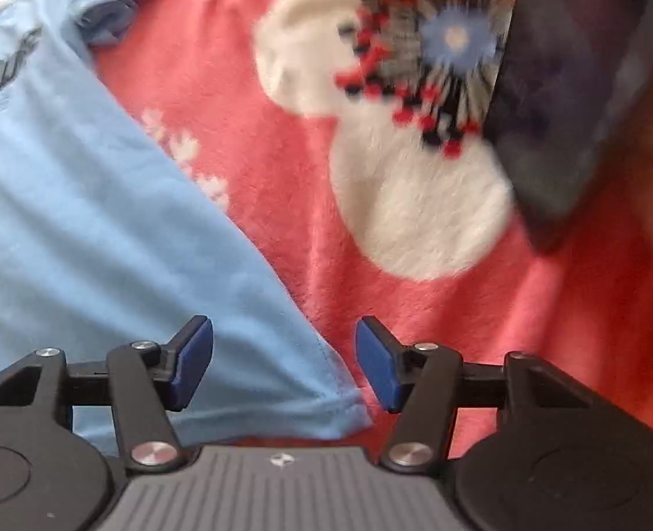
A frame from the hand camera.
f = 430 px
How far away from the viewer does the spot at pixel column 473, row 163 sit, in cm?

Estimated at 20.9 cm.

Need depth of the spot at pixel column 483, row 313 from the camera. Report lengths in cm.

It's 19.5 cm away.

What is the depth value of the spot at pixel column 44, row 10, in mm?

307 mm, roughly.

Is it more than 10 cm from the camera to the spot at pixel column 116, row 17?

yes

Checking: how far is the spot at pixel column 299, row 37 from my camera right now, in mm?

Approximately 254 mm.

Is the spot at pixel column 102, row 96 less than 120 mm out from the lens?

no

